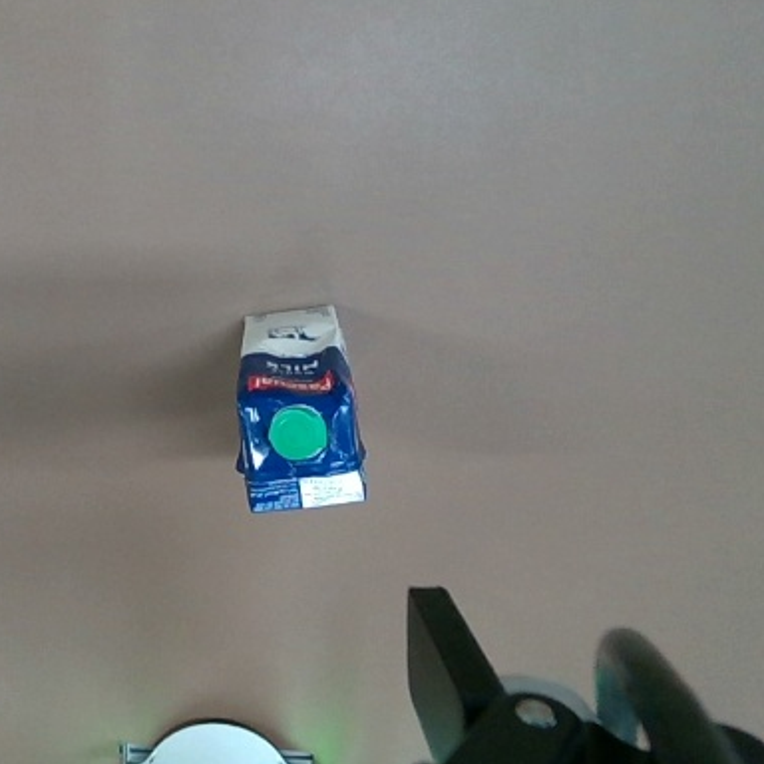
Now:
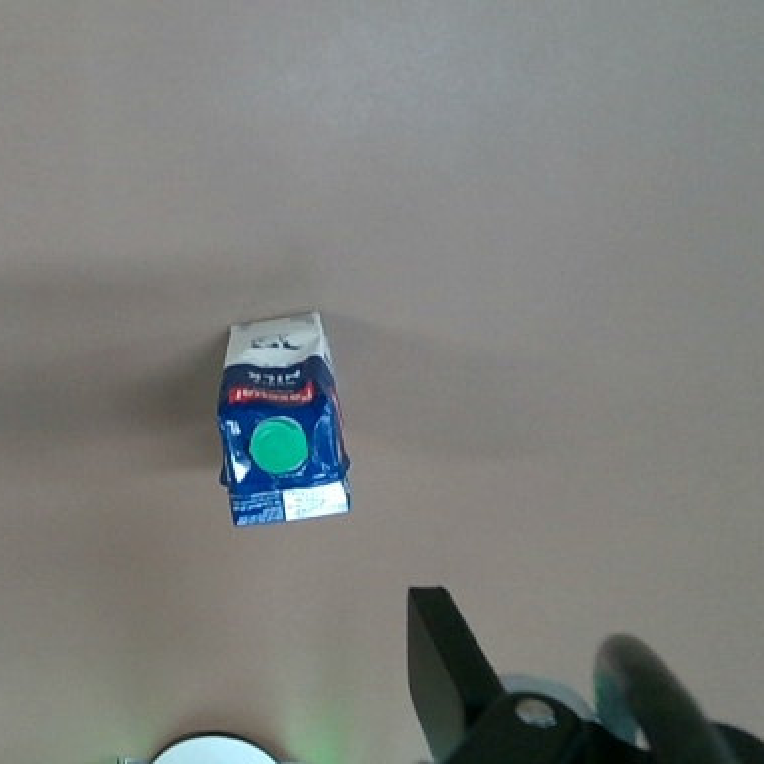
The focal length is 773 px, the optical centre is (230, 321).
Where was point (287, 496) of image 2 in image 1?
[304, 483]
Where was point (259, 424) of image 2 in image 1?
[279, 412]
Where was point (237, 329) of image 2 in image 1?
[252, 319]
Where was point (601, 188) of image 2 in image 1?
[617, 189]
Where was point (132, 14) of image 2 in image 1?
[157, 4]
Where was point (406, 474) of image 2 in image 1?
[415, 468]
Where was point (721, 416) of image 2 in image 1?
[727, 418]
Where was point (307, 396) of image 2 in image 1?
[326, 386]
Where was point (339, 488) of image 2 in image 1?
[355, 477]
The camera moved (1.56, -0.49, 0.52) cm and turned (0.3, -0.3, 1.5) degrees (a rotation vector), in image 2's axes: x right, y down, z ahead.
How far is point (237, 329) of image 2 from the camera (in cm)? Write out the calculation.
In image 1: (252, 319)
Lens distortion: small
With the camera's turn undone = (252, 319) rotated by (-0.3, 0.3, -1.5) degrees = (256, 322)
Parallax in x = 256 - 237 = 19 px
Pixels from centre = 256 - 230 = 26 px
Depth = (focal length * move right - pixels from centre * move ahead) / parallax = (773 * 1.56 - 26 * 0.52) / 19 = (1205.88 - 13.52) / 19 = 1192.36 / 19 = 62.8 cm
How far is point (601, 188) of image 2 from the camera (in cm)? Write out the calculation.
In image 1: (617, 189)
Lens distortion: small
With the camera's turn undone = (617, 189) rotated by (-0.3, 0.3, -1.5) degrees = (618, 183)
Parallax in x = 618 - 601 = 17 px
Pixels from centre = 618 - 230 = 388 px
Depth = (focal length * move right - pixels from centre * move ahead) / parallax = (773 * 1.56 - 388 * 0.52) / 17 = (1205.88 - 201.76) / 17 = 1004.12 / 17 = 59.1 cm
